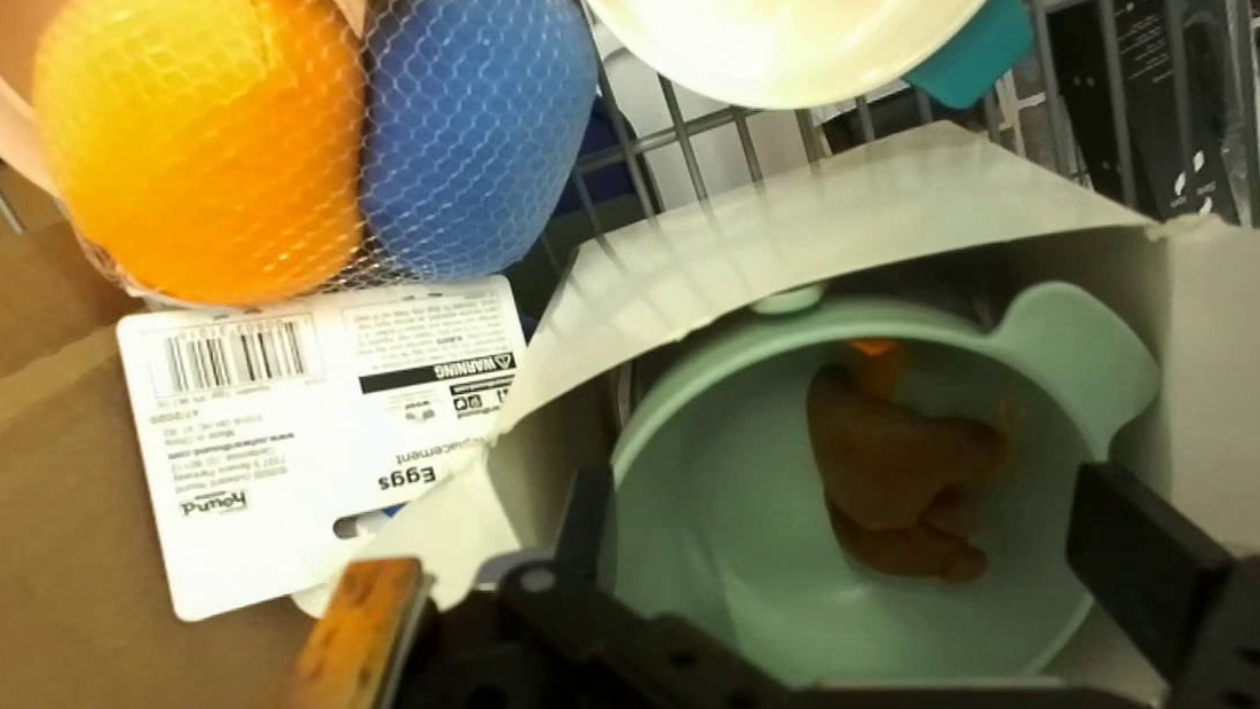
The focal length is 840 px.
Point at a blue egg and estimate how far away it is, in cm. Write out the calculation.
Position in the image: (482, 61)
Edge pixels: (367, 132), (580, 141)
Apparent size = √((580 - 367)² + (141 - 132)²) = 213 px
Actual size ≈ 5.4 cm
Depth = focal length × actual size / apparent size = 840 × 5.4 / 213 = 21.3 cm
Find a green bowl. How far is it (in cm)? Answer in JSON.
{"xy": [721, 556], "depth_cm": 24.3}
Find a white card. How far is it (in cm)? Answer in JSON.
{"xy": [314, 401], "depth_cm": 22.4}
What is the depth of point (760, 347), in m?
0.173
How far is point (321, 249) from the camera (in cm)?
20.7
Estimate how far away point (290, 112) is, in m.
0.184
